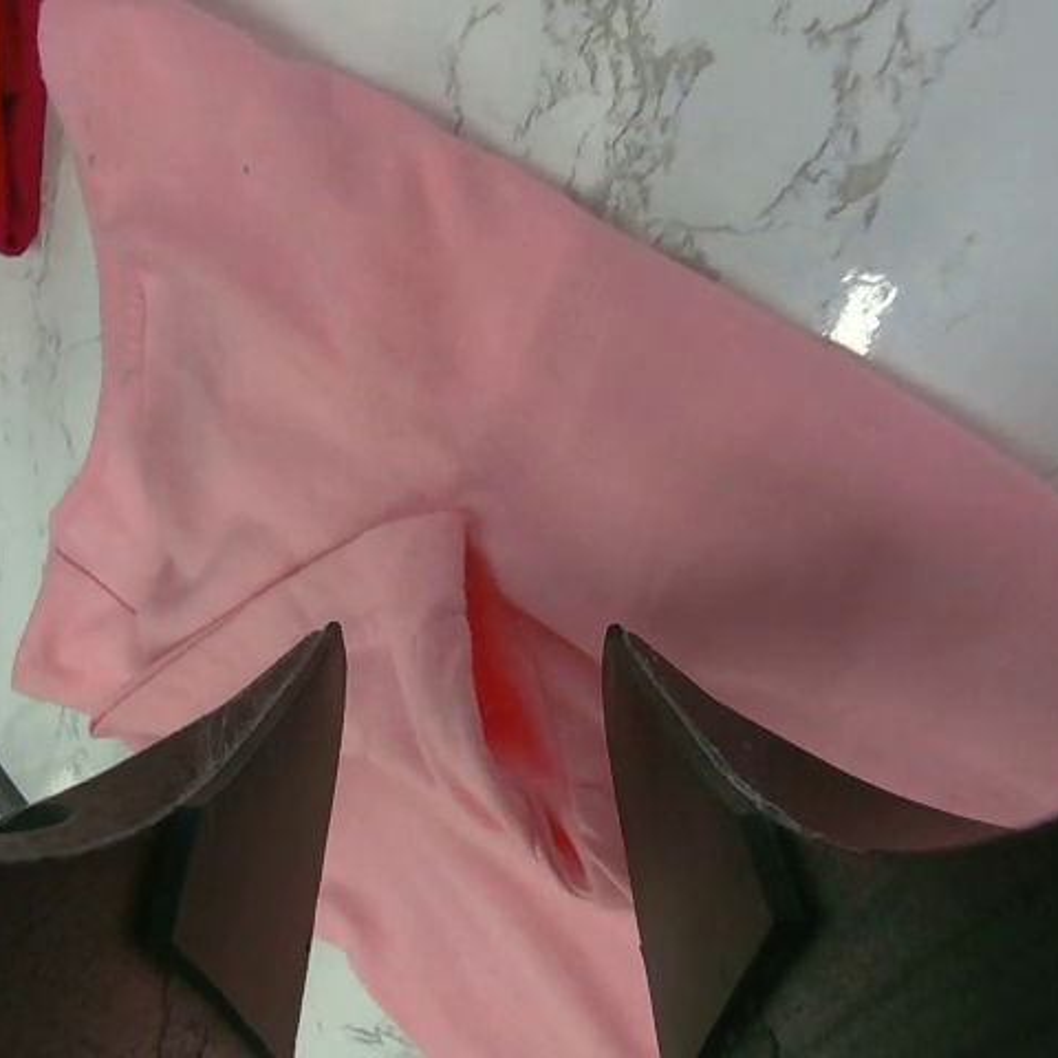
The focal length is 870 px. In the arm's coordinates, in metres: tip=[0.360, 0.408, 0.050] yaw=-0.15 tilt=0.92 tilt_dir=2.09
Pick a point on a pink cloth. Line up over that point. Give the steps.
Pink cloth: at (415, 408)
Spot straight below the gripper: (559, 616)
Gap right in the image ≈ -0.035 m
Gap up in the image ≈ 0.039 m
Image right, in the arm's axes = (cos(yaw), sin(yaw)) = (cos(-0.15), sin(-0.15)) = (0.989, -0.149)
Image up, in the arm's axes = (-sin(yaw), cos(yaw)) = (0.149, 0.989)
Move = gap right * image right + gap up * image up = -0.035 * (0.989, -0.149) + 0.039 * (0.149, 0.989) = (-0.029, 0.044) m
New position = tip + move = (0.360, 0.408) + (-0.029, 0.044) = (0.331, 0.452) m
Length of the move = sqrt((-0.029)^2 + 0.044^2) = 0.053 m
Lined up to begin with (within 0.02 m)? 0.053 >= 0.02, so no
